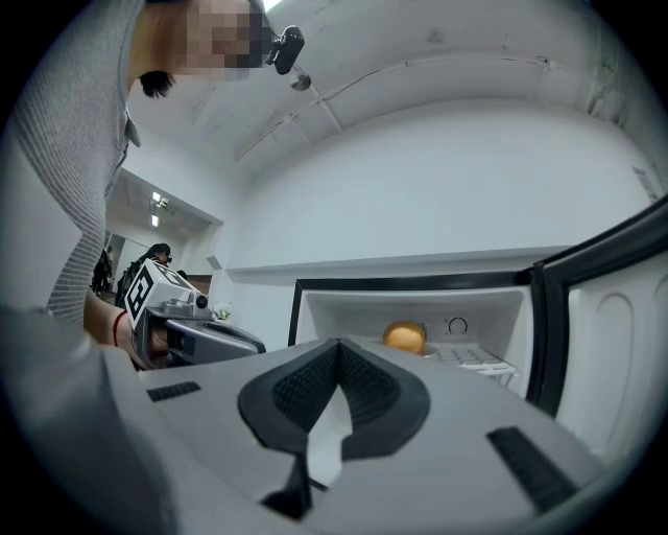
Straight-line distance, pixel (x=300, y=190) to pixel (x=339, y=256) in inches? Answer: 40.0 inches
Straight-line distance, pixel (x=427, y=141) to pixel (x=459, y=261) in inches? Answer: 39.5 inches
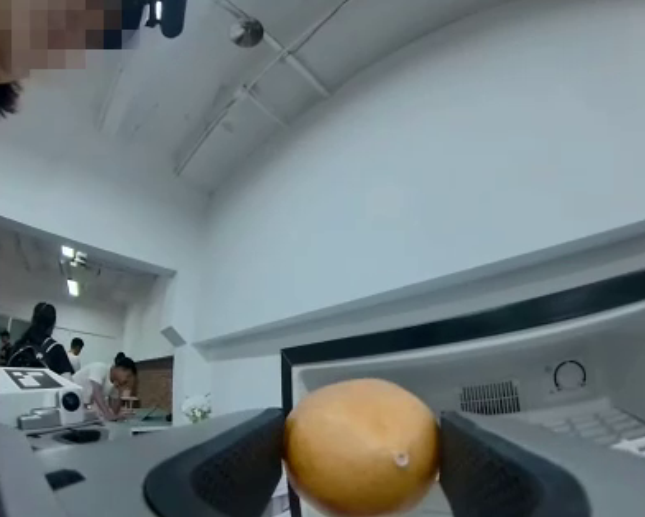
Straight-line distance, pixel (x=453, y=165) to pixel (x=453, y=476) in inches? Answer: 44.4 inches
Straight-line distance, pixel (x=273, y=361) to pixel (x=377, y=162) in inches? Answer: 51.9 inches
